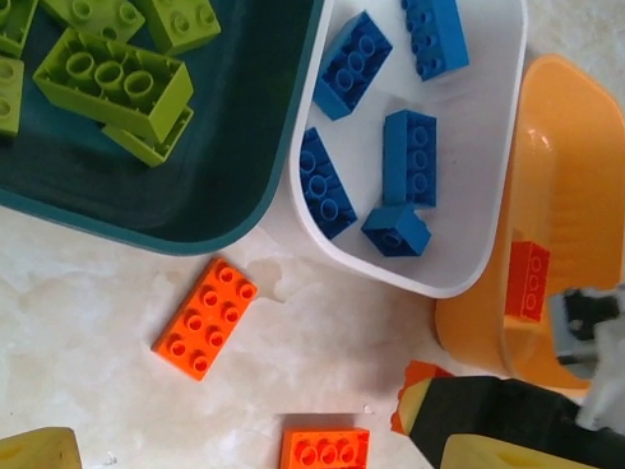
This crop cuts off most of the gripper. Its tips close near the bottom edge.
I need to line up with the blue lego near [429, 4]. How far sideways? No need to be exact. right 12 cm
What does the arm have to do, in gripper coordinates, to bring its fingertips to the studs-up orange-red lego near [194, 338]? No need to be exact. left 4 cm, down 8 cm, forward 16 cm
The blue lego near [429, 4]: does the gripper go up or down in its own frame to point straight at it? up
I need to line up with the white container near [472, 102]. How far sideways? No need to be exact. right 15 cm
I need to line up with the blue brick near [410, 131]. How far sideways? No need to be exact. right 10 cm
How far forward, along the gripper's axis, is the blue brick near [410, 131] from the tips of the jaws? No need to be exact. 28 cm
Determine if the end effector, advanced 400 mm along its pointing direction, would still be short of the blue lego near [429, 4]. no
